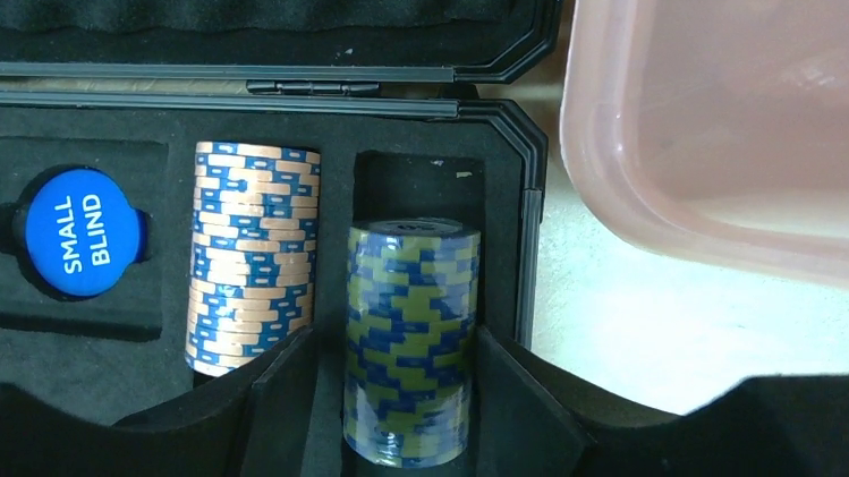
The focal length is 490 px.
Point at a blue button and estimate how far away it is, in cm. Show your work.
Position in the image: (85, 224)
Edges: (39, 190), (122, 274)
Size in the image = √((122 - 39)² + (274 - 190)²) = 118 px
Actual size ≈ 4.7 cm
Depth = focal length × actual size / size in the image = 490 × 4.7 / 118 = 19.5 cm
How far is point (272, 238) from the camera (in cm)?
14.3
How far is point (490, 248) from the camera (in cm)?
15.1
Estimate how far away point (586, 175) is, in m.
0.088
